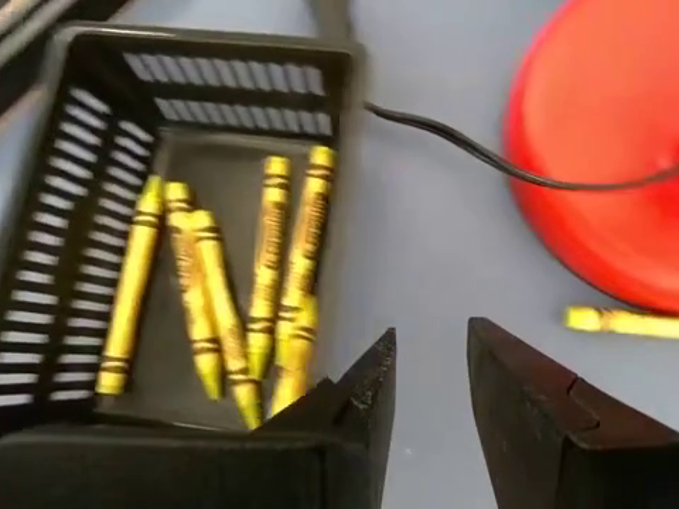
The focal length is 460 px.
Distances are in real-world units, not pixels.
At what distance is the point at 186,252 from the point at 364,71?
10.2 centimetres

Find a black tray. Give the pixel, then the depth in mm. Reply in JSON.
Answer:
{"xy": [48, 283], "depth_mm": 171}

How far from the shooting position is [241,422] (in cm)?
18.4

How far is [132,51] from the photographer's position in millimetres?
174

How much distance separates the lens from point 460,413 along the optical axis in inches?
6.87

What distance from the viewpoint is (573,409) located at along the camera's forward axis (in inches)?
2.39

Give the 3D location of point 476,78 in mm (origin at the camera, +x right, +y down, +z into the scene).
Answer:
(62, -80, 202)

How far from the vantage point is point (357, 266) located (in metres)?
0.192

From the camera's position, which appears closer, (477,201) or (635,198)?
(635,198)

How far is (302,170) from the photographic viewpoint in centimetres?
20.3

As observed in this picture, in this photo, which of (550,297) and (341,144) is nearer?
(341,144)

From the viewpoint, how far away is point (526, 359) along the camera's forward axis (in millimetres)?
79

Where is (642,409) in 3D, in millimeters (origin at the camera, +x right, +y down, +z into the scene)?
(116, 60, 165)

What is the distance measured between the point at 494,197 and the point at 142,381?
16.4 centimetres

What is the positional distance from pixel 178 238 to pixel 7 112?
4.51 inches

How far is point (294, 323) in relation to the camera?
175 millimetres

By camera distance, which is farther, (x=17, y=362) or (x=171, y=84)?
(x=171, y=84)

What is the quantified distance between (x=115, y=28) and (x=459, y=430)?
0.195 meters
